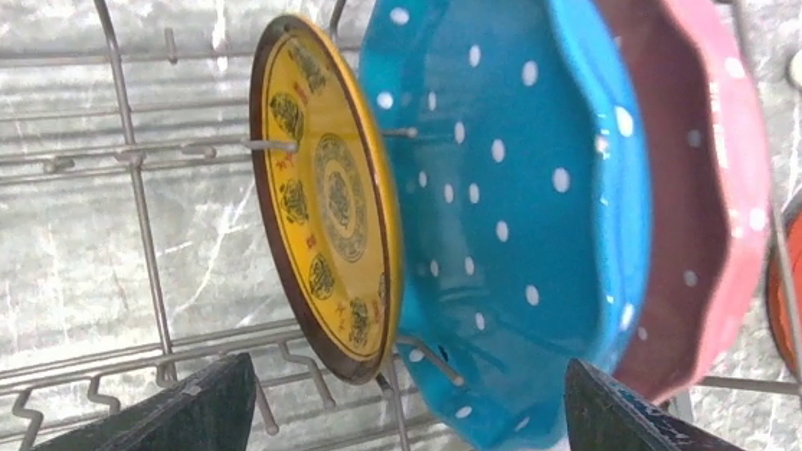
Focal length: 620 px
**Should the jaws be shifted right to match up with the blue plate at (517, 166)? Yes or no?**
yes

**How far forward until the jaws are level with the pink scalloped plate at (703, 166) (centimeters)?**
6.4 centimeters ahead.

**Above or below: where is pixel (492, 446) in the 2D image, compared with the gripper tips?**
Pixel (492, 446) appears below the gripper tips in the 2D image.

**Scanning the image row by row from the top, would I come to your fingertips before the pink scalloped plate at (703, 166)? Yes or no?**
No.

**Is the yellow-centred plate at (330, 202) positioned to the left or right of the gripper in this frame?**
Left, judging by the image.

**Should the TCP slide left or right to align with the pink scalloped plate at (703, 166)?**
Right.

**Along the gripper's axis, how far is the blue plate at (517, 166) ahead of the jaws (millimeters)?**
90 millimeters forward.

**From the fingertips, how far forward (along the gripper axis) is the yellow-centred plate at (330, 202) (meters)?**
Around 0.127 meters forward.

